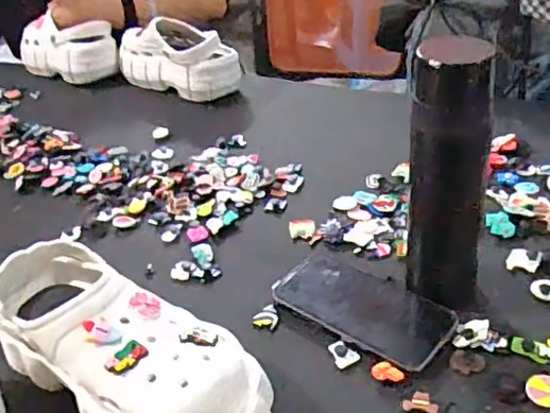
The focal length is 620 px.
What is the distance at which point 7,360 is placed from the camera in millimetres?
523

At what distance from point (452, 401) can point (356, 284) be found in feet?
0.50

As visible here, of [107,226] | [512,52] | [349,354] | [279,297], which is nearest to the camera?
[349,354]

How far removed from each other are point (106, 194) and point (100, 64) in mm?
386

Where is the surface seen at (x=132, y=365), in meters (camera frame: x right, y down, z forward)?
(-0.101, 0.113, 0.437)

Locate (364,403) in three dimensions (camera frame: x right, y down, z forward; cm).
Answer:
(7.1, 15.6, 48.6)

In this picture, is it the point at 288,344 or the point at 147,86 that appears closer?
the point at 288,344

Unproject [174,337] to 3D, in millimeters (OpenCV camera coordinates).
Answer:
(-75, 97, 461)

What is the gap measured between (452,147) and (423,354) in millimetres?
174

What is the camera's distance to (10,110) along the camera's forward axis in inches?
39.50

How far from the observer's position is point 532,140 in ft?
2.59

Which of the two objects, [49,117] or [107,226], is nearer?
[107,226]

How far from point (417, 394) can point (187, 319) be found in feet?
0.62

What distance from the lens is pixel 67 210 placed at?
0.76 m

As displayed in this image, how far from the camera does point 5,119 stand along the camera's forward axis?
0.95 m

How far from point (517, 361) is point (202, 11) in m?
0.95

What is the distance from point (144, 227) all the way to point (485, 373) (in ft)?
1.32

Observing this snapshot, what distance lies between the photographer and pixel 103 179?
805 mm

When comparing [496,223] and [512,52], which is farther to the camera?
[512,52]

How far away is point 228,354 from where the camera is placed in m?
0.45

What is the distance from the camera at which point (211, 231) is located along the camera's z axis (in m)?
0.69

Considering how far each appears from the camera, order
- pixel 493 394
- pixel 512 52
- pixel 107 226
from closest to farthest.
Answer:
pixel 493 394 < pixel 107 226 < pixel 512 52

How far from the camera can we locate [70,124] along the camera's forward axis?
949 millimetres
